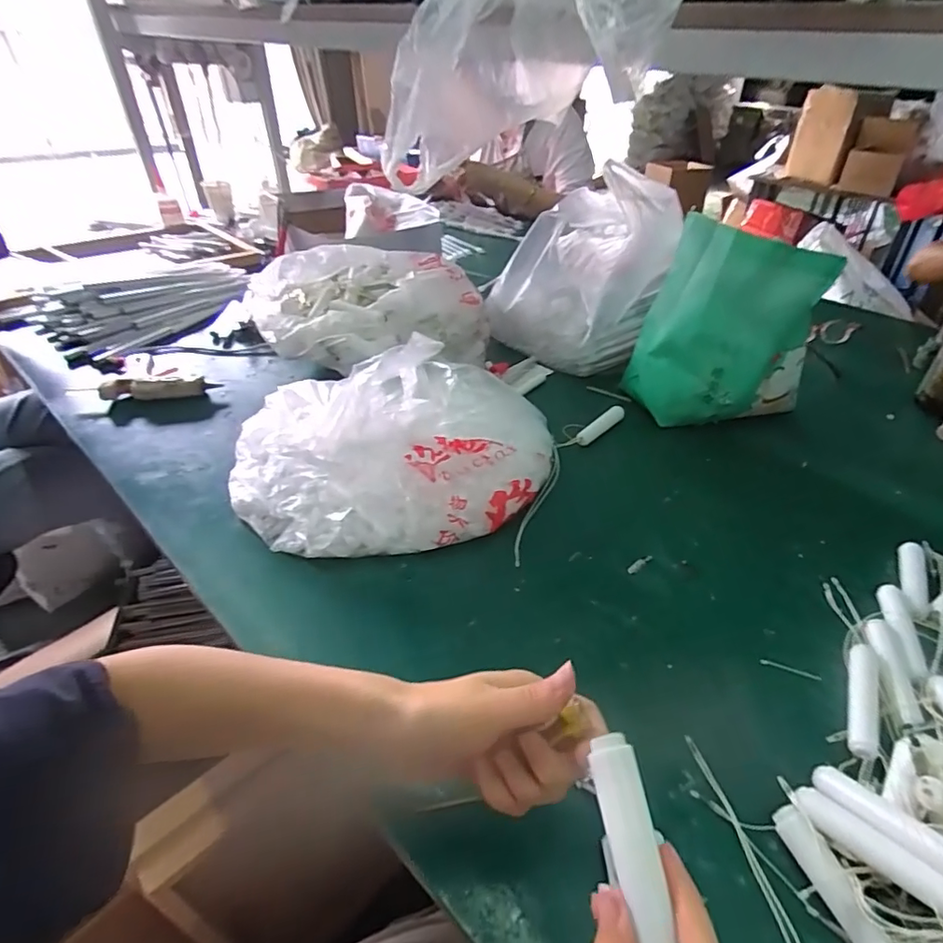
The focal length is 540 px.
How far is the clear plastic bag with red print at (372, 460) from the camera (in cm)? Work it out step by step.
Endpoints: (237, 517), (533, 404)
True span ≈ 33.8 cm
Span in pixels = √((533 - 237)² + (517 - 404)²) = 317 px
Distance from the camera = focal length × true span / span in pixels = 540 × 33.8 / 317 = 57.6 cm
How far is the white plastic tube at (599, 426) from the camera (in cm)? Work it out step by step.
Endpoints: (576, 445), (623, 408)
True span ≈ 7.8 cm
Span in pixels = √((623 - 576)² + (445 - 408)²) = 60 px
Distance from the camera = focal length × true span / span in pixels = 540 × 7.8 / 60 = 70.2 cm
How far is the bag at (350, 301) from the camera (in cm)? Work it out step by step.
Endpoints: (249, 318), (482, 300)
True span ≈ 33.2 cm
Span in pixels = √((482 - 249)² + (318 - 300)²) = 234 px
Distance from the camera = focal length × true span / span in pixels = 540 × 33.2 / 234 = 76.6 cm
